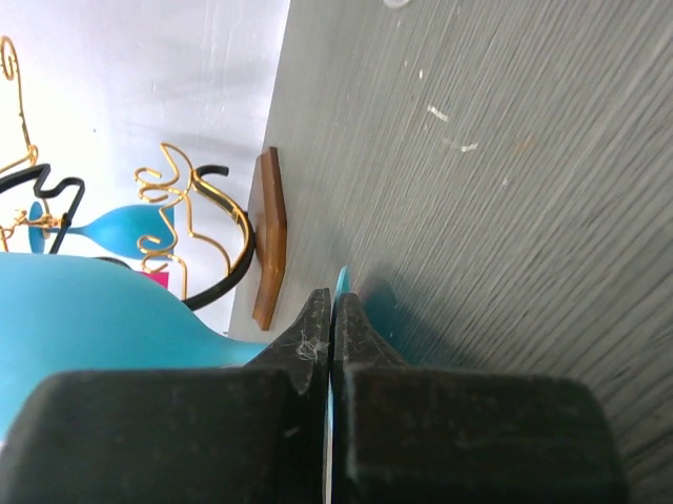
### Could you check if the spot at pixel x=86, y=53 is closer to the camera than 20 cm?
no

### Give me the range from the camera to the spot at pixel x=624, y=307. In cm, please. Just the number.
7.7

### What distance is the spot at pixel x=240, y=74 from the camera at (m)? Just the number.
0.564

